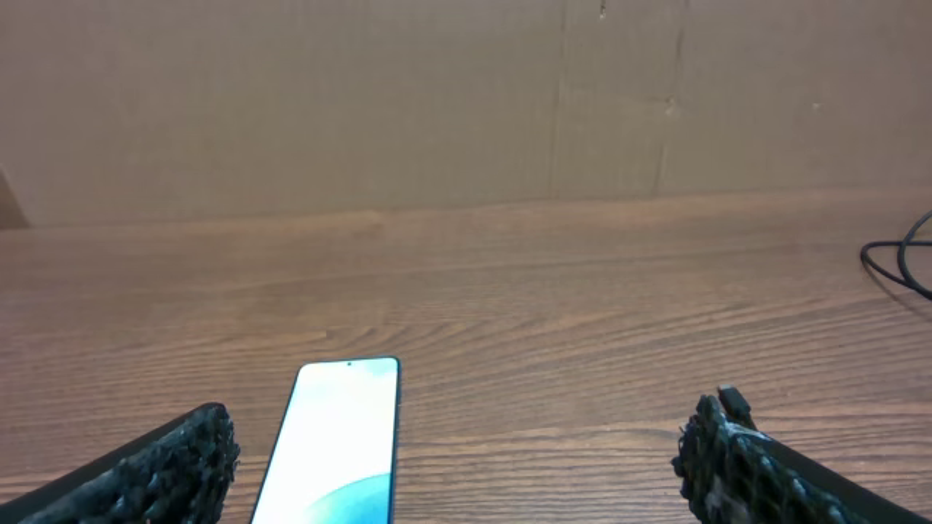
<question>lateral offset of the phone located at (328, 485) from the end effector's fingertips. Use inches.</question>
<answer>3.1 in to the left</answer>
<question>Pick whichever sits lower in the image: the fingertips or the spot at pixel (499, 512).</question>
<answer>the spot at pixel (499, 512)</answer>
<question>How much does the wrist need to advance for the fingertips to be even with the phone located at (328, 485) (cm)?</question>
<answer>11.5 cm</answer>
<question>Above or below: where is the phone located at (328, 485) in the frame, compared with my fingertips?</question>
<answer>below</answer>
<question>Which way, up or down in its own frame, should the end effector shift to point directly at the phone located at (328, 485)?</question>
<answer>down</answer>
